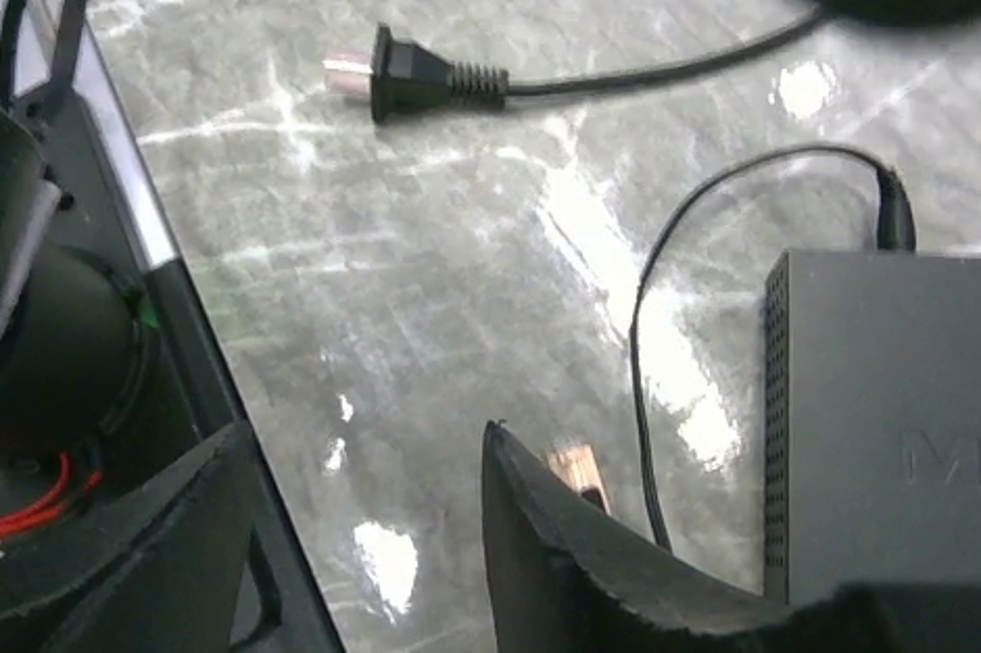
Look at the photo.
Q1. How far left or right of the fingertips is the plug seen at x=403, y=78?
A1. 0.7 centimeters to the right

Q2. how far do the fingers have to go forward to get to the plug seen at x=403, y=78
Options: 12.7 centimeters | 28.3 centimeters | 42.1 centimeters | 19.0 centimeters
A2. 12.7 centimeters

